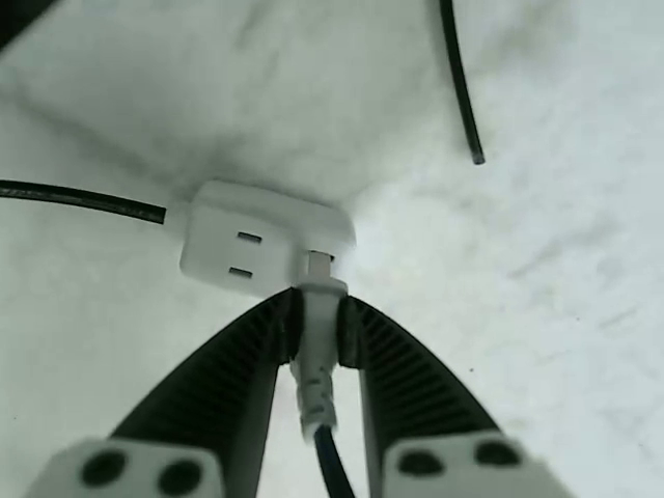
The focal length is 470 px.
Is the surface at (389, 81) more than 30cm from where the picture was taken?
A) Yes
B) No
B)
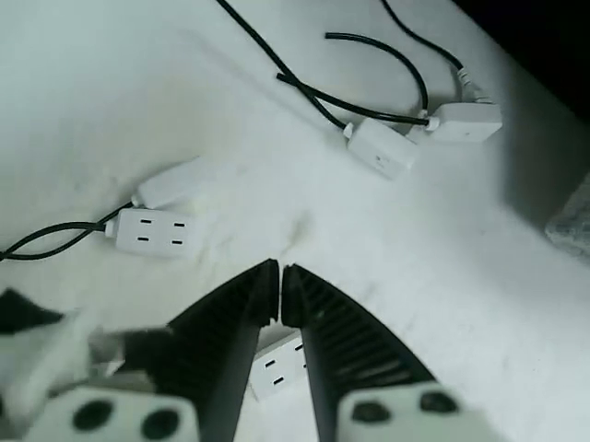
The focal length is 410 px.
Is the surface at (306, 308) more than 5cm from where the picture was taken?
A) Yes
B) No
A)
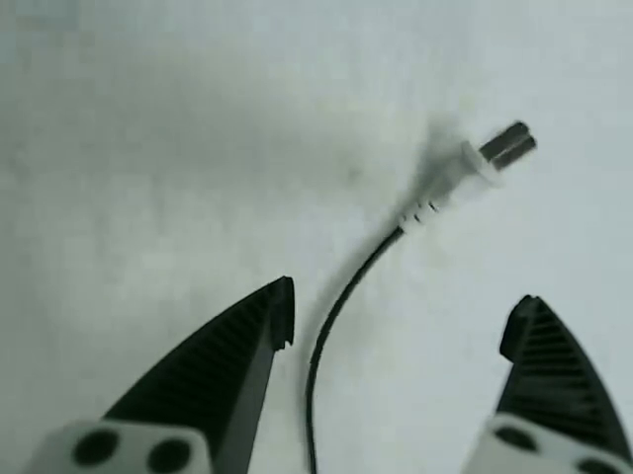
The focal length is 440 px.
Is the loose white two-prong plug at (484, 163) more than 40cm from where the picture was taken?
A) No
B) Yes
A)
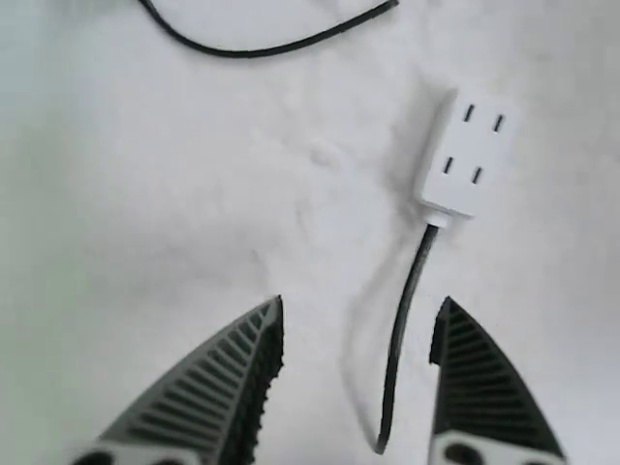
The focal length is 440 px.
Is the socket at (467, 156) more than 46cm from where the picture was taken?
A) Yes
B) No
B)
